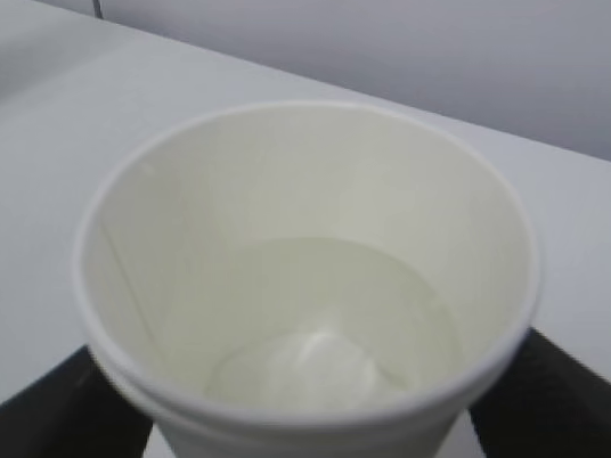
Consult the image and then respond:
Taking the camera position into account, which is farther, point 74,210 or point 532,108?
point 532,108

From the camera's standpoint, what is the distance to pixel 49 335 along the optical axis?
0.556 ft

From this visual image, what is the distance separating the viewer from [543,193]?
0.721 ft

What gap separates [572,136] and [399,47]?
99 mm

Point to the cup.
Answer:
[307,258]

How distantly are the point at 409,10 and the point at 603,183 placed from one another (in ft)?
0.419

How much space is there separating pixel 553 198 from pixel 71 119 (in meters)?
0.219

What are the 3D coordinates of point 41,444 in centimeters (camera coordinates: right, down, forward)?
(-3.3, 2.7, 7.1)

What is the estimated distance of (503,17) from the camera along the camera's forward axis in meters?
0.263

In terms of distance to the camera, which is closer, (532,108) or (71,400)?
(71,400)

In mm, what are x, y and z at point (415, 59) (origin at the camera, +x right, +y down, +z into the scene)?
(58, -90, 295)

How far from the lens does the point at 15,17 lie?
374 millimetres

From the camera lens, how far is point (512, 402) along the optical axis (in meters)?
0.095

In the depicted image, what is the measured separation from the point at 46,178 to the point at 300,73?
0.520ft

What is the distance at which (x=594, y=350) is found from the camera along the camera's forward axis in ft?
0.528

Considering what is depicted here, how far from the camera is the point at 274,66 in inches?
13.24

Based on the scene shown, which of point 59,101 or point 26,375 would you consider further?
point 59,101

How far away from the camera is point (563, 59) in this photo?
0.262 metres
